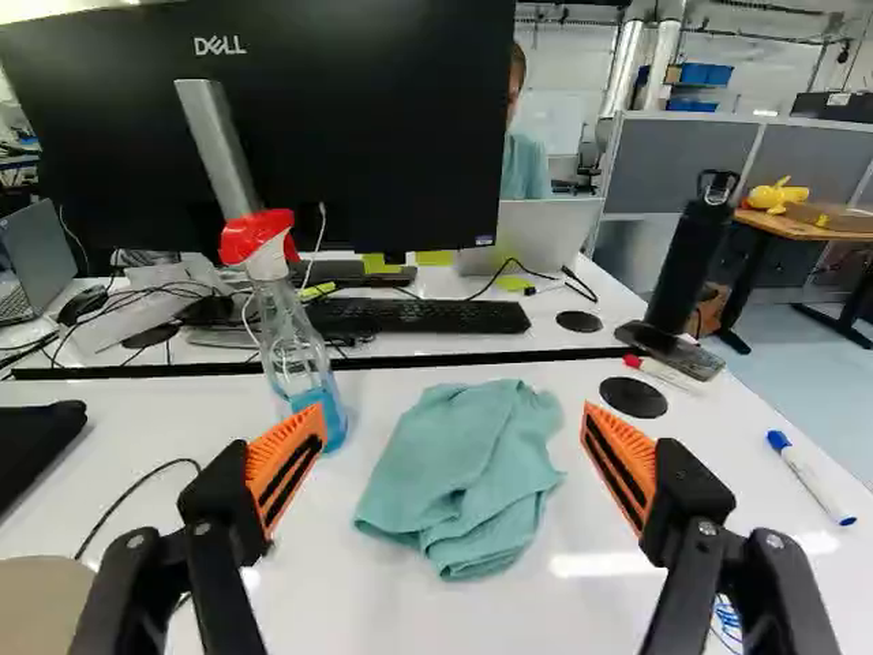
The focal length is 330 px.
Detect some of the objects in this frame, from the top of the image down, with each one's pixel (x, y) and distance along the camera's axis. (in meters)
1. black computer monitor: [390, 115]; 0.484 m
2. teal cloth: [525, 175]; 1.087 m
3. yellow plush toy: [774, 198]; 1.748 m
4. black water bottle: [700, 231]; 0.517 m
5. silver laptop: [546, 236]; 0.782 m
6. yellow sticky note: [423, 258]; 0.677 m
7. yellow sticky note: [374, 264]; 0.645 m
8. yellow sticky note: [508, 283]; 0.816 m
9. black computer mouse: [93, 298]; 0.633 m
10. black keyboard: [351, 314]; 0.615 m
11. spray bottle: [293, 356]; 0.318 m
12. red marker: [670, 375]; 0.499 m
13. teal cloth: [463, 479]; 0.322 m

